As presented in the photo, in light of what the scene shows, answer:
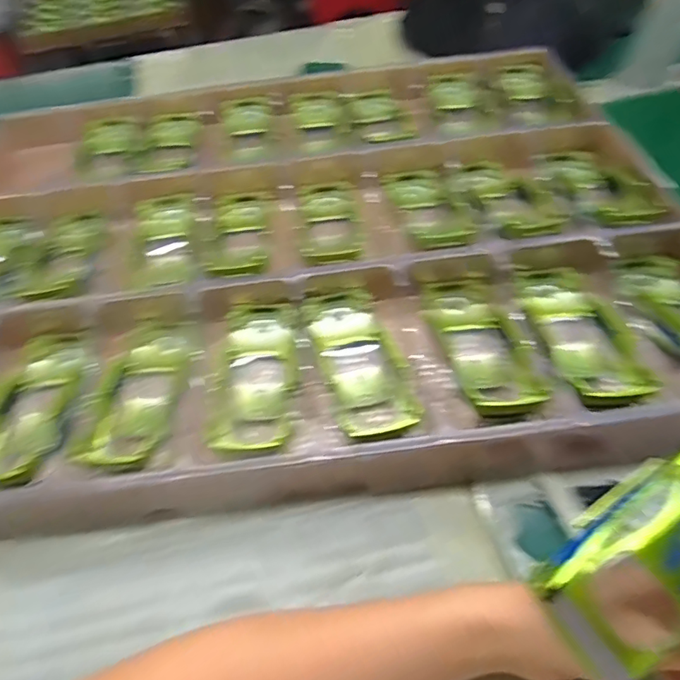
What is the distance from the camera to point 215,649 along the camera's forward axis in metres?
0.252

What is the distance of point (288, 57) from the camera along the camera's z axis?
0.713 meters

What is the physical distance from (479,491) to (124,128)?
0.520m

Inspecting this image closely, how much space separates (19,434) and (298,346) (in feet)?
0.695

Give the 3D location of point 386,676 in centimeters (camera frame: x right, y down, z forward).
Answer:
(2.1, 16.6, 26.8)

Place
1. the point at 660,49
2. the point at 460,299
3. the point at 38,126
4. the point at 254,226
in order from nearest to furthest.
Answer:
the point at 460,299 → the point at 254,226 → the point at 38,126 → the point at 660,49

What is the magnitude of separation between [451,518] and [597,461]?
104mm

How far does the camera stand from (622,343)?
373mm

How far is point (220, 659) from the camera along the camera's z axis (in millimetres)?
251

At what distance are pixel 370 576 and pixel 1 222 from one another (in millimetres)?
471

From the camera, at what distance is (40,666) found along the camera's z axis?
30.4 cm

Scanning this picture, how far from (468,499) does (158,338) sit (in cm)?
26.2

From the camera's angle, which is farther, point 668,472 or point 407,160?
point 407,160

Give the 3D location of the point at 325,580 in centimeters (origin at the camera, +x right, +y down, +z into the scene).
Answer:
(-1.1, 14.0, 31.0)

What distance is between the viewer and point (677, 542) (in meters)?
0.223

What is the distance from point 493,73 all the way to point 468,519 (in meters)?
0.508

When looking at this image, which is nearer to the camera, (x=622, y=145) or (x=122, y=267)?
(x=122, y=267)

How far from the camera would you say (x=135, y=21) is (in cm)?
128.0

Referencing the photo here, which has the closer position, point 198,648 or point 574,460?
point 198,648

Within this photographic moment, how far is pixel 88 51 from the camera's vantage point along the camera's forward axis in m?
1.321

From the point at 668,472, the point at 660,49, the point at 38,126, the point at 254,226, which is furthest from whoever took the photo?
the point at 660,49

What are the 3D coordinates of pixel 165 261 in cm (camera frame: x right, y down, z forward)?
(-15.5, -7.0, 42.0)

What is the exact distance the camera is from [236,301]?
40.6 centimetres
